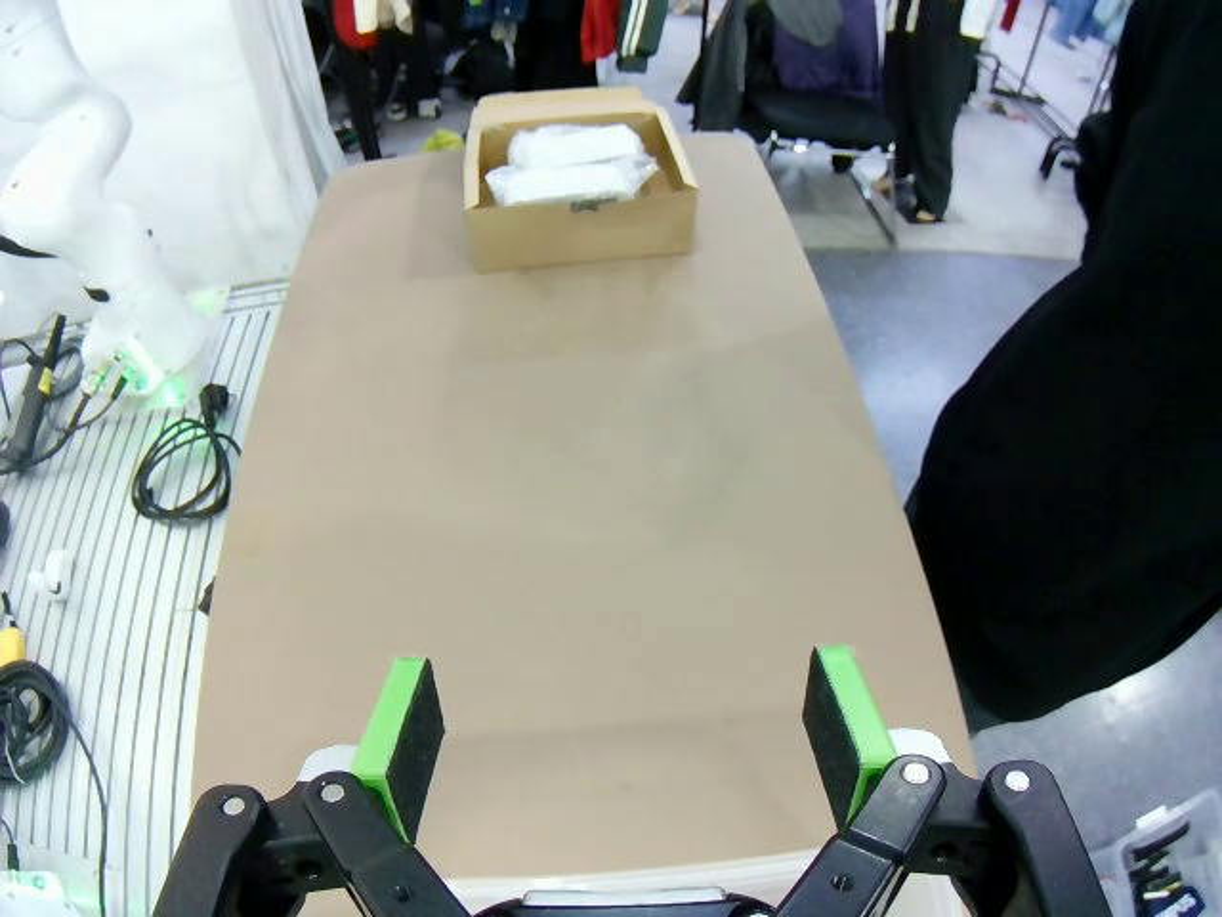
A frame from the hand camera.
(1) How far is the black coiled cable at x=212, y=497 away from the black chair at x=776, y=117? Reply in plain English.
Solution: Roughly 75.4 inches.
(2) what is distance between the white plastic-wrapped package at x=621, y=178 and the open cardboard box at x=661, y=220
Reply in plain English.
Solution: Just about 2.5 inches.
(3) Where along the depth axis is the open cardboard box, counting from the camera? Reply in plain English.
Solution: Looks like 27.8 inches.
